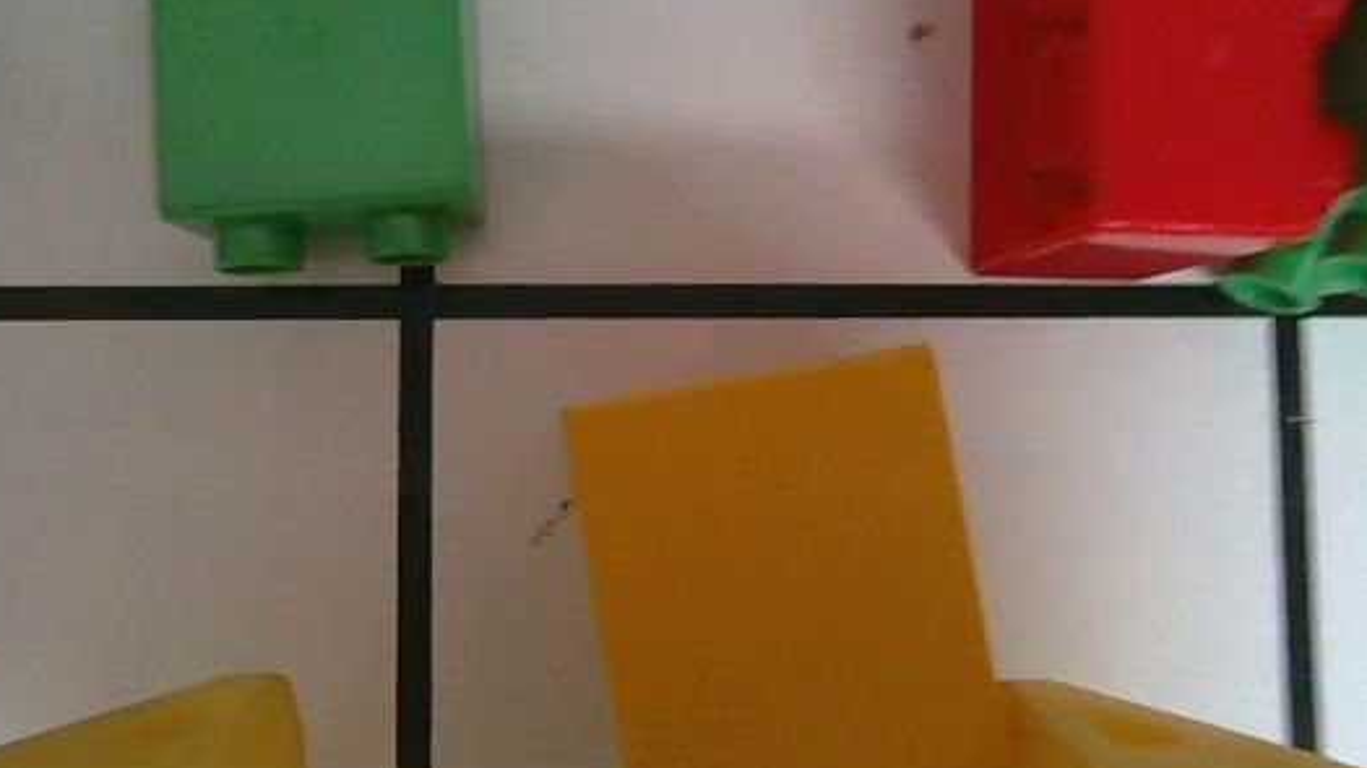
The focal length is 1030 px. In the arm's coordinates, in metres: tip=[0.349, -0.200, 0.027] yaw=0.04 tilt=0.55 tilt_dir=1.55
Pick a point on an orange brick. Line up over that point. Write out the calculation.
Orange brick: at (774, 597)
Where the gripper would land: (640, 729)
Gap right in the image ~ 0.011 m
Gap up in the image ~ 0.014 m
Image right, in the arm's axes = (cos(yaw), sin(yaw)) = (cos(0.04), sin(0.04)) = (0.999, 0.040)
Image up, in the arm's axes = (-sin(yaw), cos(yaw)) = (-0.040, 0.999)
Move = gap right * image right + gap up * image up = 0.011 * (0.999, 0.040) + 0.014 * (-0.040, 0.999) = (0.010, 0.014) m
Target = tip + move = (0.349, -0.200) + (0.010, 0.014) = (0.359, -0.186) m
Distance to move = sqrt(0.010**2 + 0.014**2) = 0.017 m
Lined up already (within 0.02 m)? 0.017 < 0.02, so yes
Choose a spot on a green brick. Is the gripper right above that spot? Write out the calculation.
Green brick: at (313, 37)
Where the gripper would land: (640, 729)
Gap right in the image ~ -0.032 m
Gap up in the image ~ 0.066 m
Image right, in the arm's axes = (cos(yaw), sin(yaw)) = (cos(0.04), sin(0.04)) = (0.999, 0.040)
Image up, in the arm's axes = (-sin(yaw), cos(yaw)) = (-0.040, 0.999)
Move = gap right * image right + gap up * image up = -0.032 * (0.999, 0.040) + 0.066 * (-0.040, 0.999) = (-0.035, 0.065) m
Target = tip + move = (0.349, -0.200) + (-0.035, 0.065) = (0.314, -0.135) m
Distance to move = sqrt((-0.035)**2 + 0.065**2) = 0.074 m
Lined up (within 0.02 m)? 0.074 >= 0.02, so no
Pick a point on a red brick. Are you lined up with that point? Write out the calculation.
Red brick: at (1152, 37)
Where the gripper would land: (640, 729)
Gap right in the image ~ 0.043 m
Gap up in the image ~ 0.060 m
Image right, in the arm's axes = (cos(yaw), sin(yaw)) = (cos(0.04), sin(0.04)) = (0.999, 0.040)
Image up, in the arm's axes = (-sin(yaw), cos(yaw)) = (-0.040, 0.999)
Move = gap right * image right + gap up * image up = 0.043 * (0.999, 0.040) + 0.060 * (-0.040, 0.999) = (0.041, 0.062) m
Target = tip + move = (0.349, -0.200) + (0.041, 0.062) = (0.390, -0.138) m
Distance to move = sqrt(0.041**2 + 0.062**2) = 0.074 m
Lined up (within 0.02 m)? 0.074 >= 0.02, so no
